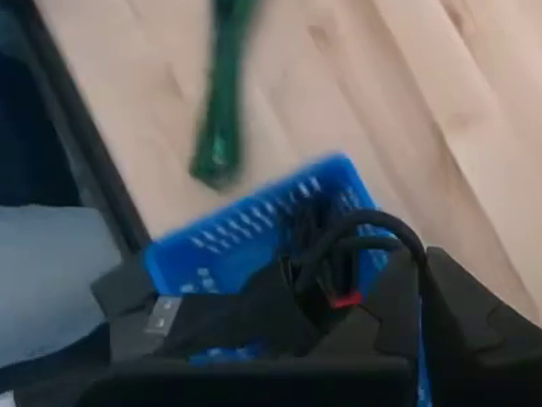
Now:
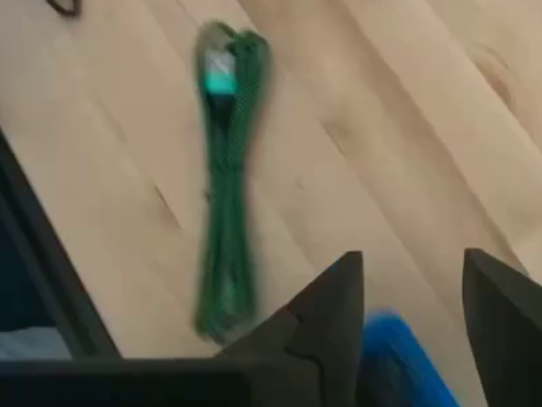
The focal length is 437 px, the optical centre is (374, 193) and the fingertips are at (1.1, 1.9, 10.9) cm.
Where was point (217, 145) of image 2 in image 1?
[220, 34]
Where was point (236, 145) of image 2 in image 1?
[236, 35]
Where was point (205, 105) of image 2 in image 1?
out of view
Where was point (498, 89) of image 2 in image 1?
[453, 18]
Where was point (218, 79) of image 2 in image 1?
out of view
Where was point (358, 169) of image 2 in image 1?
[334, 69]
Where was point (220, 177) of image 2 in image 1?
[221, 62]
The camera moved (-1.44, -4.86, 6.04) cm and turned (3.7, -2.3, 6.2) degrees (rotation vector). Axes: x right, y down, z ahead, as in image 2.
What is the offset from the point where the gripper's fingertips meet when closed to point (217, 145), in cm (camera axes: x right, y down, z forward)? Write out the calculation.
In image 1: (220, 34)
Lens distortion: small
Corrected for the turn = (220, 34) rotated by (-3.7, 2.3, -6.2) degrees = (228, 83)
Shift in y = 83 - 145 = -62 px
Pixels from centre = 83 - 193 = -110 px
Depth = (focal length · move down - pixels from centre · move ahead) / shift = (437 · (-4.86) - (-110) · 6.04) / (-62) = (-2123.82 - (-664.4)) / (-62) = -1459.42 / (-62) = 23.5 cm
Right of the camera = (x - centre x) · depth / focal length = (217 - 374) · 23.5 / 437 = -8.4 cm
Down from the camera = (y - centre y) · depth / focal length = (145 - 193) · 23.5 / 437 = -2.6 cm
From the fingertips = (right, down, depth) - fingertips = (-8.4, -2.6, 23.5) - (1.1, 1.9, 10.9) = (-9.5, -4.5, 12.6) cm
Between the fingers? no
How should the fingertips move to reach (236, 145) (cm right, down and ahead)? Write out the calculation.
In image 1: (236, 35)
Lens distortion: small
Corrected for the turn = (236, 35) rotated by (-3.7, 2.3, -6.2) degrees = (243, 82)
Shift in y = 82 - 145 = -63 px
Pixels from centre = 82 - 193 = -111 px
Depth = (focal length · move down - pixels from centre · move ahead) / shift = (437 · (-4.86) - (-111) · 6.04) / (-63) = (-2123.82 - (-670.44)) / (-63) = -1453.38 / (-63) = 23.1 cm
Right of the camera = (x - centre x) · depth / focal length = (236 - 374) · 23.1 / 437 = -7.3 cm
Down from the camera = (y - centre y) · depth / focal length = (145 - 193) · 23.1 / 437 = -2.5 cm
From the fingertips = (right, down, depth) - fingertips = (-7.3, -2.5, 23.1) - (1.1, 1.9, 10.9) = (-8.4, -4.4, 12.2) cm
Between the fingers? no
